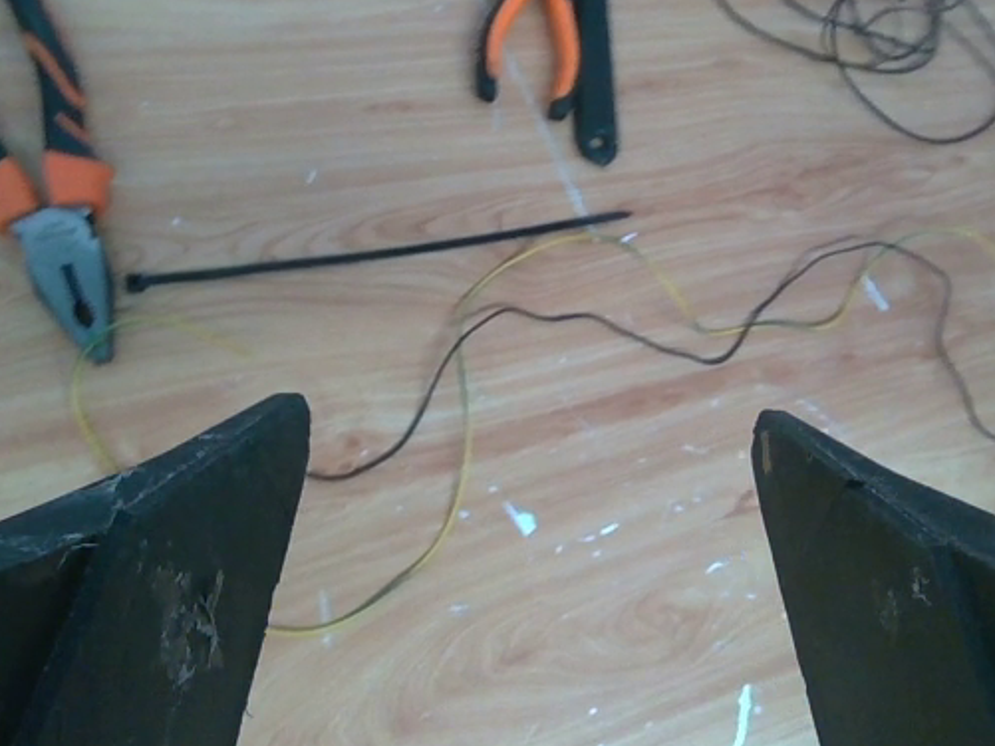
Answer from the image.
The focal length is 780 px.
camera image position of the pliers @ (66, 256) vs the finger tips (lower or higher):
higher
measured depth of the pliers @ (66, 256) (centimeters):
31
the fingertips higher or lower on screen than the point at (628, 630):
higher
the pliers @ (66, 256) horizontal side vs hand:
left
